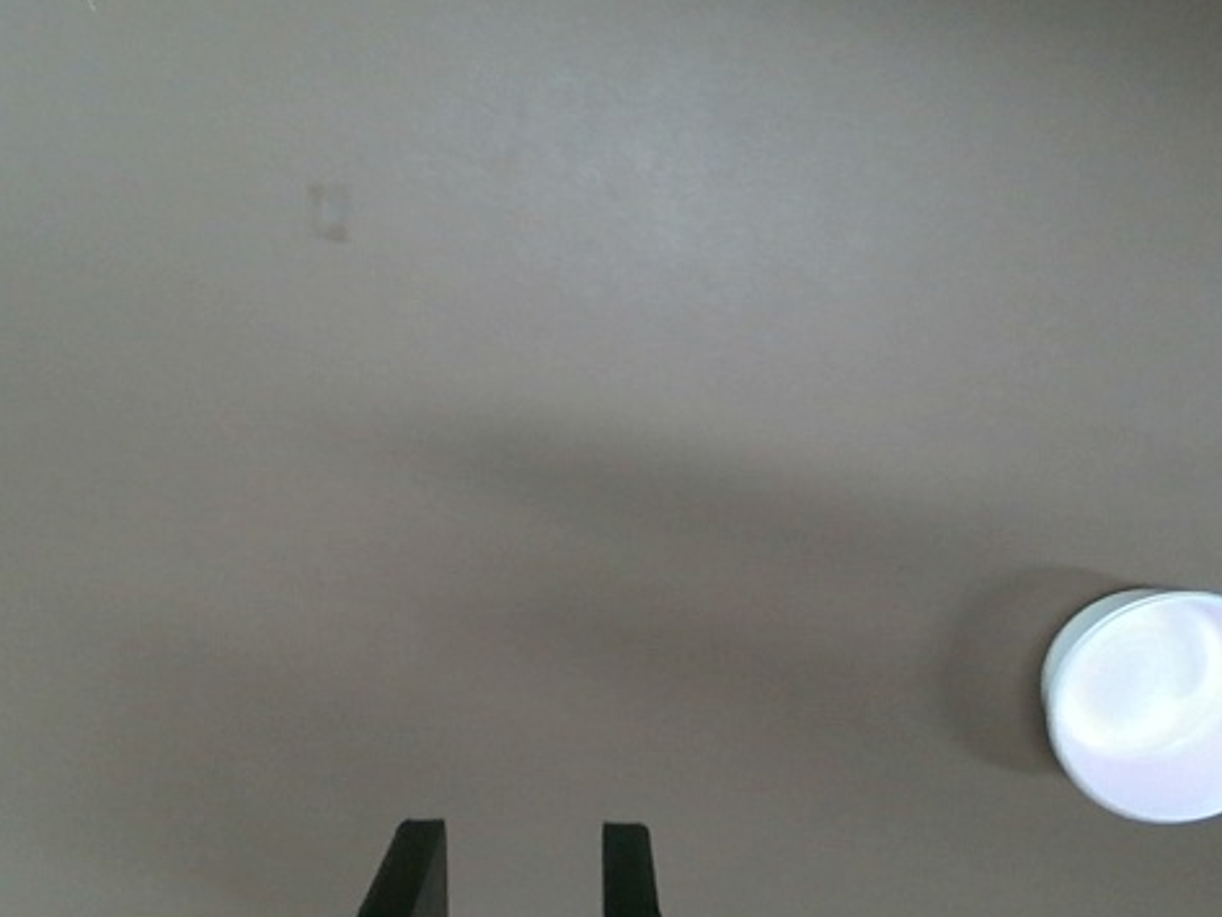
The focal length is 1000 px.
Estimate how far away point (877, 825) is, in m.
0.57
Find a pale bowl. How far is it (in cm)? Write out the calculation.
Position in the image: (1174, 706)
Endpoints: (1176, 592), (1176, 822)
Span in pixels = 822 − 592 = 230 px
True span ≈ 11.8 cm
Distance = focal length × true span / span in pixels = 1000 × 11.8 / 230 = 51.3 cm
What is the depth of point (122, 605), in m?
0.59
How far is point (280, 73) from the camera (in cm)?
51.9
